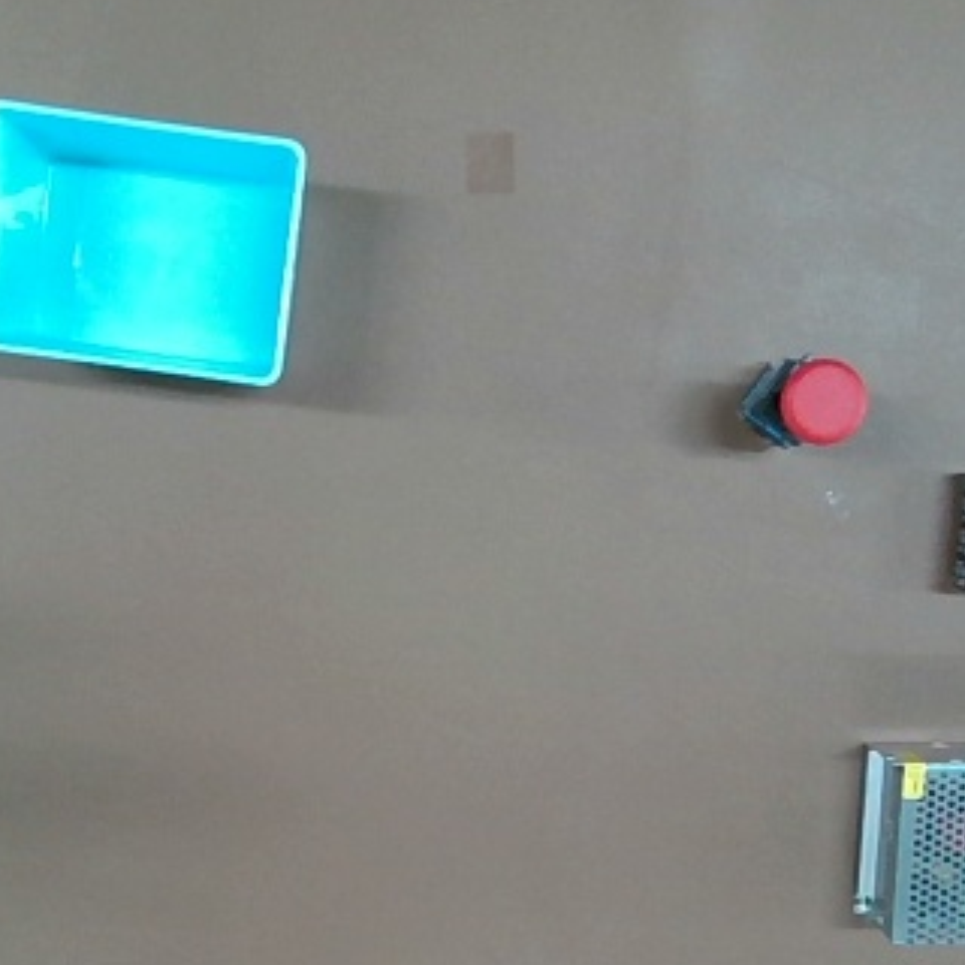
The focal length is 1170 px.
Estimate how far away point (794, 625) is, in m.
0.616
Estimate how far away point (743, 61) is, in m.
0.566
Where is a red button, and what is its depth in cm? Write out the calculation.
Pixel: (824, 399)
Endpoints: (779, 402), (866, 402)
Span in pixels = 866 − 779 = 87 px
Physical span ≈ 4.0 cm
Distance = focal length × physical span ÷ span in pixels = 1170 × 4.0 ÷ 87 = 53.8 cm
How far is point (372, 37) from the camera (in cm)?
56.4
